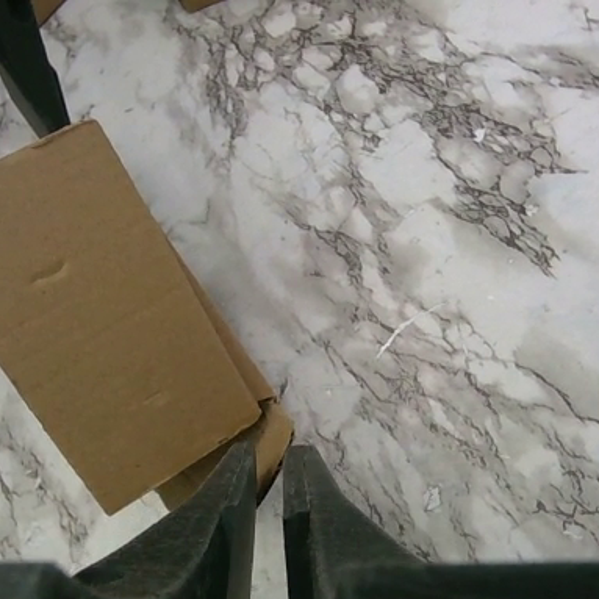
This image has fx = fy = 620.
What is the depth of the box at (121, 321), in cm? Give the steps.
Real span ≈ 5.3 cm
Endpoints: (18, 390), (192, 276)
Span in pixels = √((192 - 18)² + (390 - 276)²) = 208 px
Depth = focal length × real span / span in pixels = 620 × 5.3 / 208 = 15.8 cm
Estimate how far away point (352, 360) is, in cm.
29.8
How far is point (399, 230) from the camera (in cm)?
31.6
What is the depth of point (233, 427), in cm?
17.6
